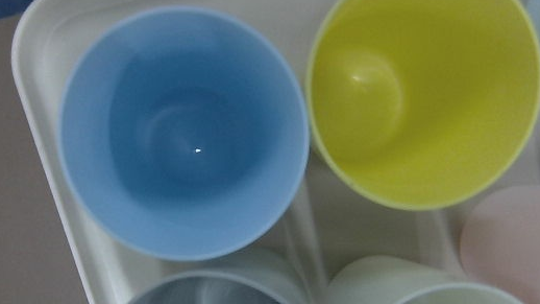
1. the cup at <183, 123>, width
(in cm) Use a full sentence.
A grasp on the cup at <183, 123> requires a jaw opening of about 7.5cm.
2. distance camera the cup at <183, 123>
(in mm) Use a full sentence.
The camera is separated from the cup at <183, 123> by 223mm.
